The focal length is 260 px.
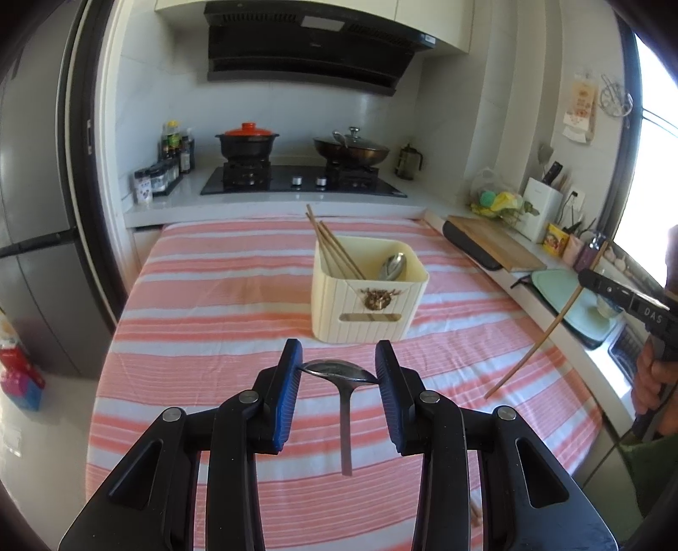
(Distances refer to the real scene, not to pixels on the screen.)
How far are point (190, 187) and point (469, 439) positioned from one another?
986 mm

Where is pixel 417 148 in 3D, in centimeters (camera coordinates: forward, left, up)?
(121.9, -42.8, 70.5)

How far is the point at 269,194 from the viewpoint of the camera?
772 mm

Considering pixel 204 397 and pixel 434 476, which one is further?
pixel 204 397

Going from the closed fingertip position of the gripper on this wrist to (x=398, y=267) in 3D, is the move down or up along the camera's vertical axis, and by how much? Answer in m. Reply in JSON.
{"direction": "up", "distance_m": 0.057}

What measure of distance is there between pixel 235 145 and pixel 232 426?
3.170 feet

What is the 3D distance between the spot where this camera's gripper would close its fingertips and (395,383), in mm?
49

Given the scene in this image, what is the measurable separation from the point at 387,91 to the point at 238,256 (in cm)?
108.8

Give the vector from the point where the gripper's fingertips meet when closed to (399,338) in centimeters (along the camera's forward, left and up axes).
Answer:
(28.8, -10.4, -6.2)

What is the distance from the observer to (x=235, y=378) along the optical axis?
323 millimetres

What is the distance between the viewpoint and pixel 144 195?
24.54 inches

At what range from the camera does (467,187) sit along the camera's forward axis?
3.234ft

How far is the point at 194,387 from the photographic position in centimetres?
29.5

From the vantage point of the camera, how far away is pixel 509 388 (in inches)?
13.78

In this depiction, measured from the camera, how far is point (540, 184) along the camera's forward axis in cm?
76.3

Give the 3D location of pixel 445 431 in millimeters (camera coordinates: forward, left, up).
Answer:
(61, -31, -43)

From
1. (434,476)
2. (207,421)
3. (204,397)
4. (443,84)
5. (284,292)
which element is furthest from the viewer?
(443,84)

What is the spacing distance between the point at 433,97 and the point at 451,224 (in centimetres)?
79.1

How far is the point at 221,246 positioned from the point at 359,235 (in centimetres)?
37.8

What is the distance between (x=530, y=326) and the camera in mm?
488

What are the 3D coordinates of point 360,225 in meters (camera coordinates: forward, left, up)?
(0.790, -0.073, 0.170)

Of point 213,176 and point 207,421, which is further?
point 213,176

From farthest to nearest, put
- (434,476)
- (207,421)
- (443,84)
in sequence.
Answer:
(443,84)
(207,421)
(434,476)

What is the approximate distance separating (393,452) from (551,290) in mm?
569

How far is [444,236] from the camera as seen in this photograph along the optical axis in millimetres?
804

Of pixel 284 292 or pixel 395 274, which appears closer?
pixel 395 274

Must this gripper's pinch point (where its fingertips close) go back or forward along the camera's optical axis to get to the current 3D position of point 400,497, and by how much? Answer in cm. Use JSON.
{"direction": "forward", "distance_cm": 8.4}
